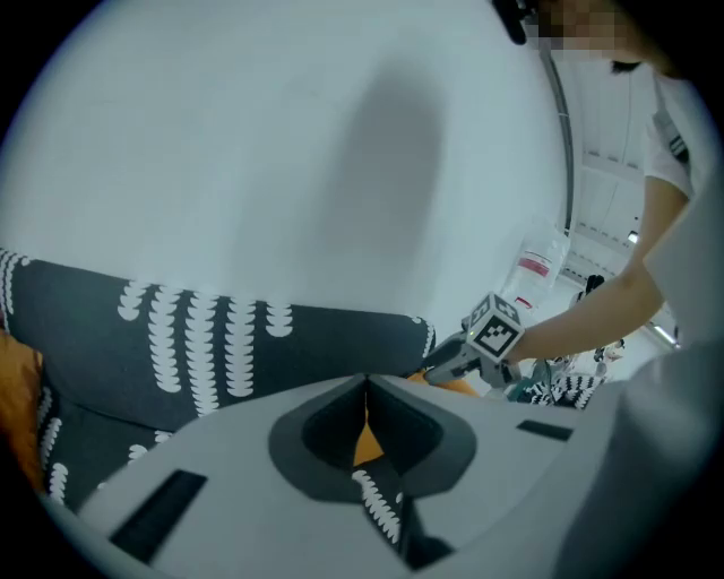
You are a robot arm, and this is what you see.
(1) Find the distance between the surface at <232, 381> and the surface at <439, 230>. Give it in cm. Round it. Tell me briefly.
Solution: Best guess: 58 centimetres.
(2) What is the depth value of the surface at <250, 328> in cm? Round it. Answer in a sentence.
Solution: That's 25 centimetres.
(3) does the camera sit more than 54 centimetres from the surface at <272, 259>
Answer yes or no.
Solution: No
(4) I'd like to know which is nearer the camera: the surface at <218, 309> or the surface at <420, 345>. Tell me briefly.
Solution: The surface at <218, 309>, by the look of it.
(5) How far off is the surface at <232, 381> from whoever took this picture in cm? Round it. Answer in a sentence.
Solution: The camera is 24 centimetres from the surface at <232, 381>.
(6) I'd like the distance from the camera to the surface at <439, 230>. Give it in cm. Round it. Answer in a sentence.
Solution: It's 43 centimetres away.
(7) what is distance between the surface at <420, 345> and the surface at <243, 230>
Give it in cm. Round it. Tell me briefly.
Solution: Estimated: 54 centimetres.
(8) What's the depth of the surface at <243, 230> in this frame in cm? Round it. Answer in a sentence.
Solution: The surface at <243, 230> sits about 23 centimetres away.
